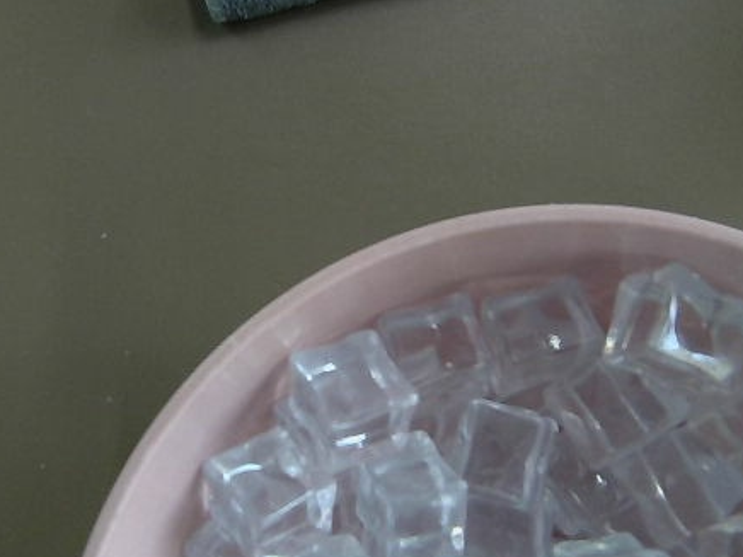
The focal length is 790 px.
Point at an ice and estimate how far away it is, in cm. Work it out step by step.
Location: (270, 494)
Opposite edges: (235, 446), (306, 542)
Apparent size = sqrt((306 - 235)^2 + (542 - 446)^2) = 119 px
Actual size ≈ 2.7 cm
Distance from the camera = focal length * actual size / apparent size = 790 * 2.7 / 119 = 17.9 cm
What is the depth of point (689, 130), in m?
0.26
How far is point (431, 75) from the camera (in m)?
0.27
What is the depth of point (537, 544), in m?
0.19
